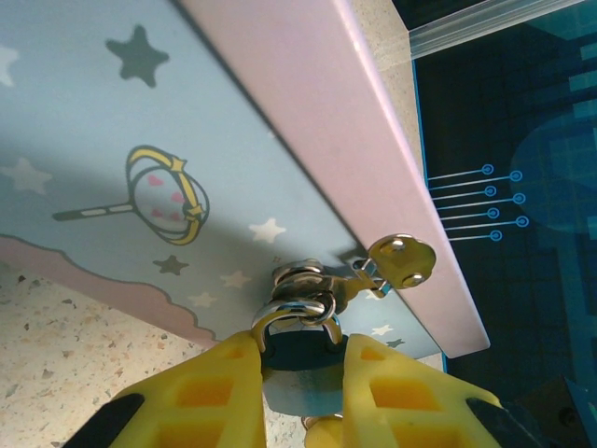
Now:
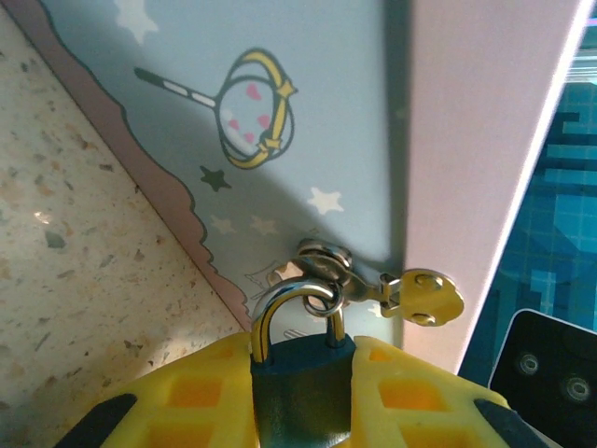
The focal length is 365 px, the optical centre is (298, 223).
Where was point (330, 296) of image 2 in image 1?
moved
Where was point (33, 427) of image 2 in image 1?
out of view
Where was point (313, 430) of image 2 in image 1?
out of view
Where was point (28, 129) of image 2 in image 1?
out of view
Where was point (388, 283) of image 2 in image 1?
moved
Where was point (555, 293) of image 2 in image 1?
out of view
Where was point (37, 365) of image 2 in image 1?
out of view
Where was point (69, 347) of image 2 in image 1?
out of view
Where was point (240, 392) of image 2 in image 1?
on the gripper
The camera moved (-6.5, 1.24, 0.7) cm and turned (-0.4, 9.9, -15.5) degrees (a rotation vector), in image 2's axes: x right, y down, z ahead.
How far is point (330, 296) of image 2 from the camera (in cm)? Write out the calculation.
Same point in image 1: it moved, so can't triangulate
Depth ≈ 7.9 cm
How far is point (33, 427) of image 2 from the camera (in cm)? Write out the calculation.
Same point in image 1: out of view, so can't triangulate
Depth ≈ 6.8 cm
